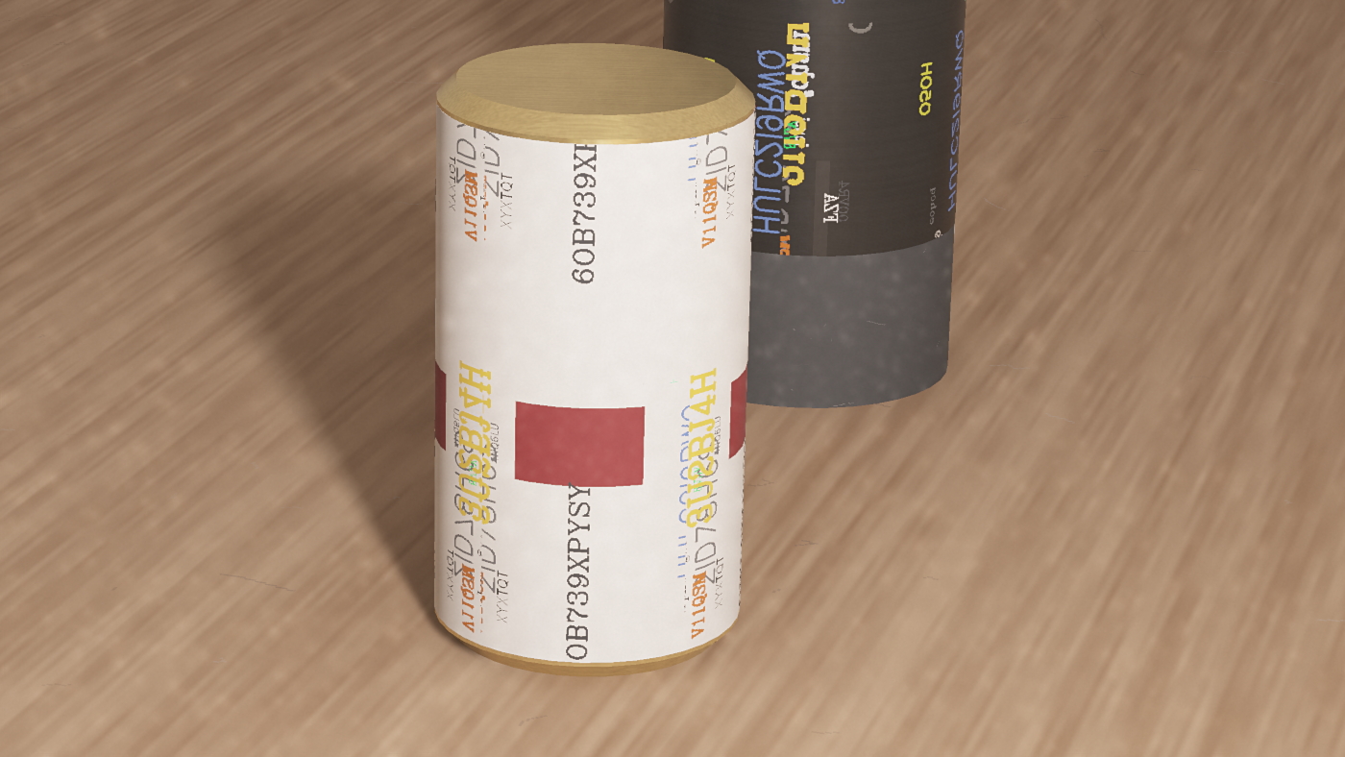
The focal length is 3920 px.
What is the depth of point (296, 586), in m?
0.86
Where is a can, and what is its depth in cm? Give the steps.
Location: (591, 355)
Opposite edges: (592, 675), (596, 43)
Apparent size = √((596 − 592)² + (675 − 43)²) = 632 px
Actual size ≈ 13.3 cm
Distance = focal length × actual size ÷ apparent size = 3920 × 13.3 ÷ 632 = 82.5 cm
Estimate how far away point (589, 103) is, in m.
0.79
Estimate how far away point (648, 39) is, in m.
1.33
